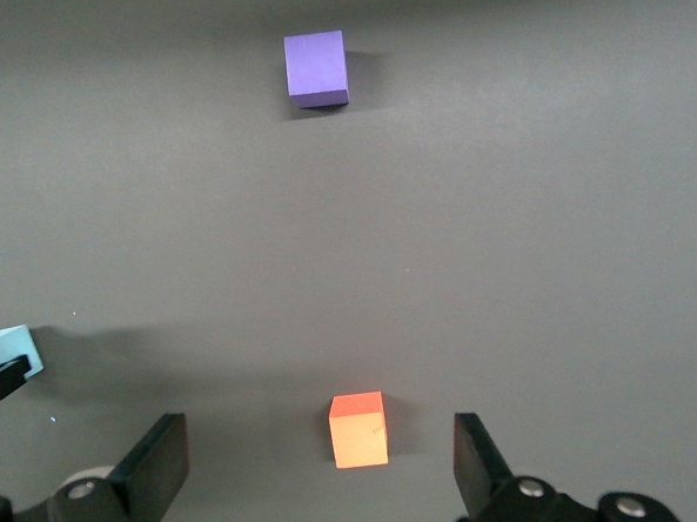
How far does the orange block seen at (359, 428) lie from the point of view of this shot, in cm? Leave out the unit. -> 51.3
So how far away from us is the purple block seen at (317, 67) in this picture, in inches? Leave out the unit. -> 18.6
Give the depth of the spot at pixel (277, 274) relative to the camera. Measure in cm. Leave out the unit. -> 55.9
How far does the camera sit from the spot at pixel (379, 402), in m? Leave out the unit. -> 0.537
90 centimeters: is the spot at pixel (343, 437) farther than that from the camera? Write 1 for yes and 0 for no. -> 0
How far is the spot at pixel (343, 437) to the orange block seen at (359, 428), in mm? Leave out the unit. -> 21
